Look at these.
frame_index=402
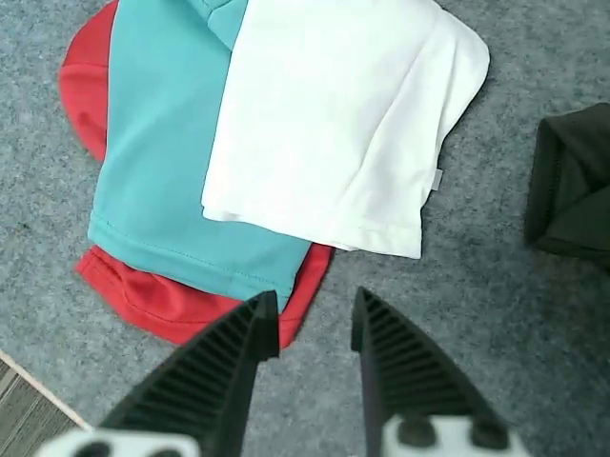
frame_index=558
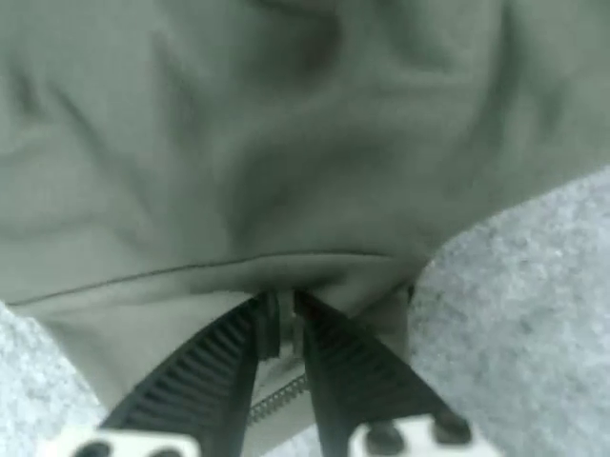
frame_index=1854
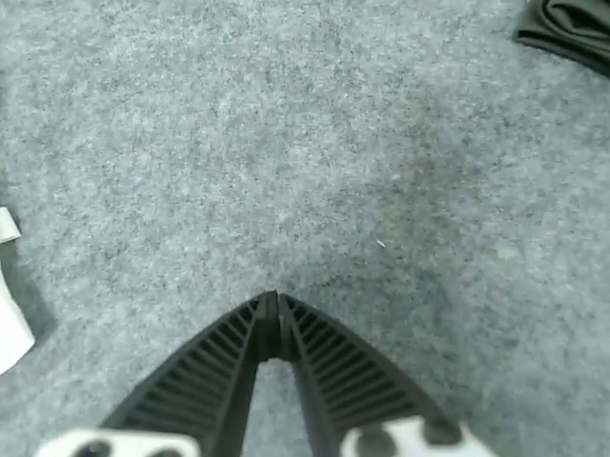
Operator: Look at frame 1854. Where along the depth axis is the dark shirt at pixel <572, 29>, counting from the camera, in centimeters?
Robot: ~17.1cm.
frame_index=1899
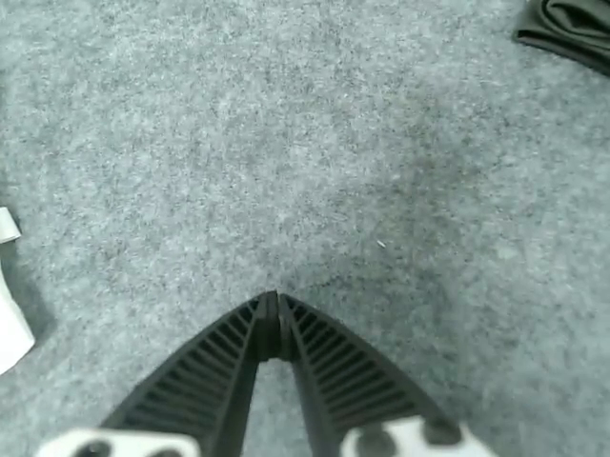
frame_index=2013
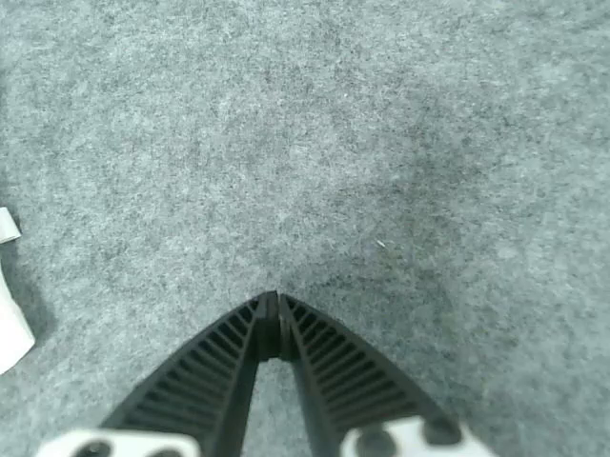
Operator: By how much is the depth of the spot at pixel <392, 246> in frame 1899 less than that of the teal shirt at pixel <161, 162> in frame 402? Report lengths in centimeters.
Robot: 7.7cm.
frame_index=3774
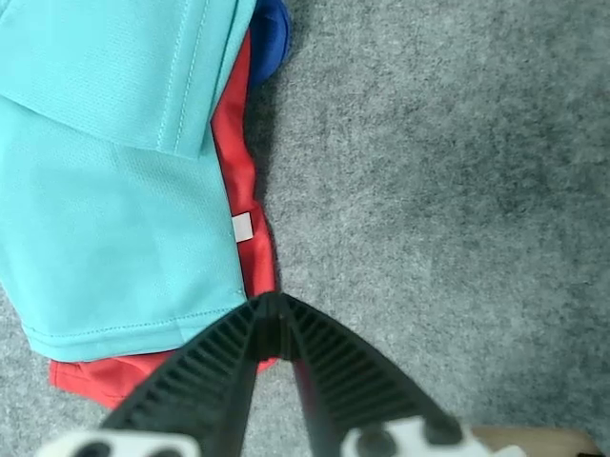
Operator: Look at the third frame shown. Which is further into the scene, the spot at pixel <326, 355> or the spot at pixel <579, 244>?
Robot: The spot at pixel <579, 244>.
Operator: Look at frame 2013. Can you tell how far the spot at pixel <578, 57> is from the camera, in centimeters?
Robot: ~18.1cm.
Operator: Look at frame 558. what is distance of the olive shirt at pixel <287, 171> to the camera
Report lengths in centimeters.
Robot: ~12.8cm.
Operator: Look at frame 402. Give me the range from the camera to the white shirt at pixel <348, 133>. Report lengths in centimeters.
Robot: ~23.1cm.
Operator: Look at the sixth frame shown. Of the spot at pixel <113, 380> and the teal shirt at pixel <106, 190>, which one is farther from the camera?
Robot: The spot at pixel <113, 380>.
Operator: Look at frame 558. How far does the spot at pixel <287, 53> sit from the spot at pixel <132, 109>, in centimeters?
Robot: ~4.9cm.
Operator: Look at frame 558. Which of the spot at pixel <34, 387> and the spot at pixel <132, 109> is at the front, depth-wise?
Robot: The spot at pixel <132, 109>.
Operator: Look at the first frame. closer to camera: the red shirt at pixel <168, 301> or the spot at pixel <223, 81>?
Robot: The spot at pixel <223, 81>.
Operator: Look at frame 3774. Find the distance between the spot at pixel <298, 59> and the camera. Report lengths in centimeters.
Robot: ~22.0cm.
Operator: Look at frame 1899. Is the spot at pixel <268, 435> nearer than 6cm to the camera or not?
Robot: No.
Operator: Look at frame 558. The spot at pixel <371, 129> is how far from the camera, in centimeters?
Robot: ~12.3cm.
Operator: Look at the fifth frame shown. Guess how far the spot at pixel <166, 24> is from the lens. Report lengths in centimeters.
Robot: ~20.3cm.
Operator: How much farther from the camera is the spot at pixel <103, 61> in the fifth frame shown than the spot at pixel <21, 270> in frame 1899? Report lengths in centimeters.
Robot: 2.8cm.
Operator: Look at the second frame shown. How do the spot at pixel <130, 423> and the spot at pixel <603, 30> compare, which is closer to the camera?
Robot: The spot at pixel <130, 423>.
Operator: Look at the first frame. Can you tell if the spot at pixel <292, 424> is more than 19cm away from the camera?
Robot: Yes.
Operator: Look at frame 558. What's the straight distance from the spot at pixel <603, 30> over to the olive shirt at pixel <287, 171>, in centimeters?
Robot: ~9.2cm.
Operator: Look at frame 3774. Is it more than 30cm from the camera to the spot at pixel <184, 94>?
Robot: No.
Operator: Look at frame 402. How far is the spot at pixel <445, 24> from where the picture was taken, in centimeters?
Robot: ~23.9cm.
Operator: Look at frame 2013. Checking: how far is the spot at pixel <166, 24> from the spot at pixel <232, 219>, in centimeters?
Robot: ~10.5cm.
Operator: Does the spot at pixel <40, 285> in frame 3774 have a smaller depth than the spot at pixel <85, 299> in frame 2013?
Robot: No.
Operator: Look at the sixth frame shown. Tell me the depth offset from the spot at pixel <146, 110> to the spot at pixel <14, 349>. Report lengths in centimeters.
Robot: ~10.8cm.
